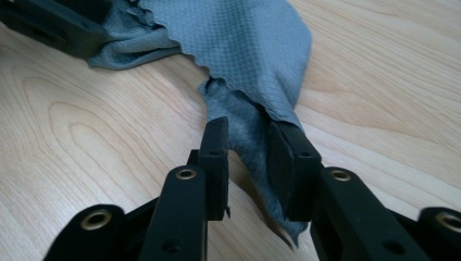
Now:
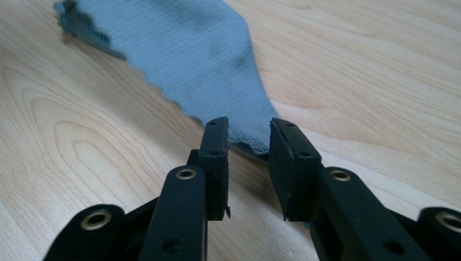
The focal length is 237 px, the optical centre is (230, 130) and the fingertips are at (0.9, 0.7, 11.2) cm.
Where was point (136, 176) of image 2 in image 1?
[138, 162]
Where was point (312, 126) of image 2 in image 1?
[328, 111]
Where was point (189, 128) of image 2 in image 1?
[195, 112]
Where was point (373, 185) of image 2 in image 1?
[394, 175]
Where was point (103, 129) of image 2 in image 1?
[102, 111]
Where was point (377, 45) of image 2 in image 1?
[398, 25]
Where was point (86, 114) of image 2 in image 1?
[83, 95]
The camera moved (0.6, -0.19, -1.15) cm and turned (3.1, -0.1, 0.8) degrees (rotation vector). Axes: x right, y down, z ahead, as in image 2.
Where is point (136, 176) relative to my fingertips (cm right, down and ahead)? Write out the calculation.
Same point in image 1: (138, 162)
Lens distortion: small
Without the rotation = (138, 162) rotated by (-3.1, 0.1, -0.8) degrees = (138, 176)
Disparity in x = 138 − 136 = 2 px, too small to triangulate
Depth ≈ 13.6 cm
Right of the camera = (x − centre x) × depth ÷ focal length = (136 − 230) × 13.6 ÷ 237 = -5.4 cm
Down from the camera = (y − centre y) × depth ÷ focal length = (176 − 130) × 13.6 ÷ 237 = 2.6 cm
From the fingertips = (right, down, depth) − fingertips = (-5.4, 2.6, 13.6) − (0.9, 0.7, 11.2) = (-6.3, 1.9, 2.4) cm
Would closing now pinch that exact spot? no
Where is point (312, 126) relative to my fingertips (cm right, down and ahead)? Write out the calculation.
Same point in image 1: (328, 111)
Lens distortion: small
Without the rotation = (328, 111) rotated by (-3.1, 0.1, -0.8) degrees = (328, 122)
Disparity in x = 328 − 312 = 16 px
Pixels from centre = 328 − 230 = 98 px
Depth = (focal length × move right − pixels from centre × move ahead) ÷ disparity = (237 × 0.6 − 98 × (-1.15)) ÷ 16 = (142.2 − (-112.7)) ÷ 16 = 254.9 ÷ 16 = 15.9 cm
Right of the camera = (x − centre x) × depth ÷ focal length = (312 − 230) × 15.9 ÷ 237 = 5.5 cm
Down from the camera = (y − centre y) × depth ÷ focal length = (126 − 130) × 15.9 ÷ 237 = -0.3 cm
From the fingertips = (right, down, depth) − fingertips = (5.5, -0.3, 15.9) − (0.9, 0.7, 11.2) = (4.6, -1.0, 4.7) cm
Would closing now pinch that exact spot? no
